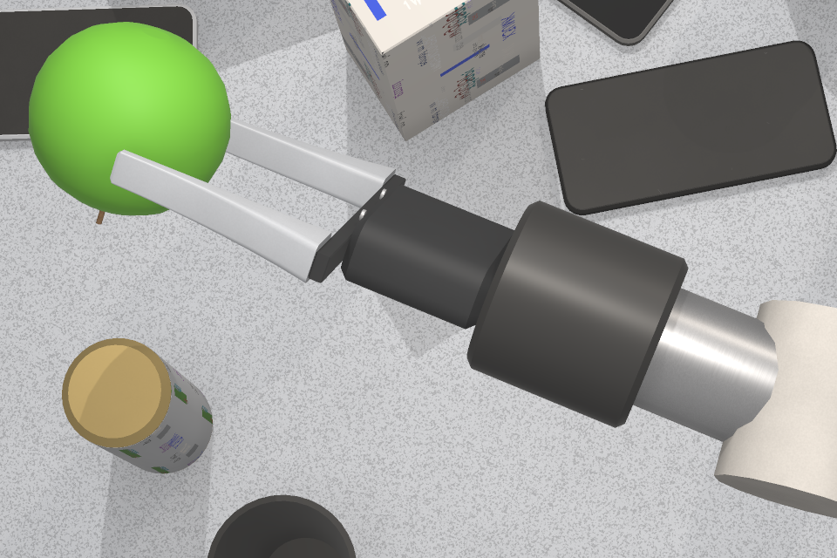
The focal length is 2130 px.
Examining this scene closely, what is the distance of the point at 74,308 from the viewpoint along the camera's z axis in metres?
1.17

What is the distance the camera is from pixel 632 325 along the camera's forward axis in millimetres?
831

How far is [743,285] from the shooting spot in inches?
45.04

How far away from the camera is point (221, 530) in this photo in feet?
3.40

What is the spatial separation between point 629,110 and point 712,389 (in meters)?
0.35

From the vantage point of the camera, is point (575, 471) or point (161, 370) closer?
point (161, 370)

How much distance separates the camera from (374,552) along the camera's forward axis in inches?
44.49

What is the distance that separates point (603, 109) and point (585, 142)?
0.02 metres

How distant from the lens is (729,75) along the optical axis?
3.799 ft

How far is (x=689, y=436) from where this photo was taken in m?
1.13

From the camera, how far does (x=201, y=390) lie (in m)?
1.15

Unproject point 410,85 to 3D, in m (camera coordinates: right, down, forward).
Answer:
(-0.004, -0.098, 1.080)

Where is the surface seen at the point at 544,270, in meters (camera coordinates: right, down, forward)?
(0.049, -0.003, 0.837)

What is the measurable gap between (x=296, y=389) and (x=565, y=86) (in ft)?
0.72

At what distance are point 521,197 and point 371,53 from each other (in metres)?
0.15

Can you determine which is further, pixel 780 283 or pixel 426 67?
pixel 780 283

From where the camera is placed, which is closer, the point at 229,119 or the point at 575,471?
the point at 229,119

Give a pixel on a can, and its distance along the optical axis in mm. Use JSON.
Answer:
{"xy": [136, 406], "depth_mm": 1017}
